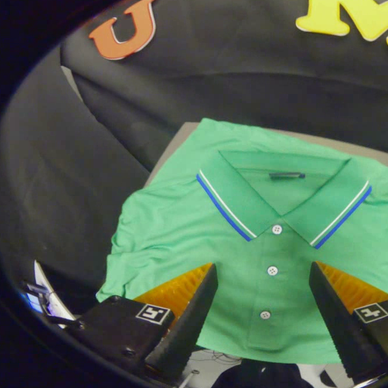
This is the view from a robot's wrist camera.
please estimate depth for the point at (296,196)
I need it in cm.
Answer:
14.8 cm
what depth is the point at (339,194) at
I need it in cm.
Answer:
12.5 cm
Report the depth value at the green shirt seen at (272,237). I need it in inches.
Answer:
5.7 in
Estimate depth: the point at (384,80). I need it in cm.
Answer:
19.0 cm
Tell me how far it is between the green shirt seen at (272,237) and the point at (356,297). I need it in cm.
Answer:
9.2 cm
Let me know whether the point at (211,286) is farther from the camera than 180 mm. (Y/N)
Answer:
N
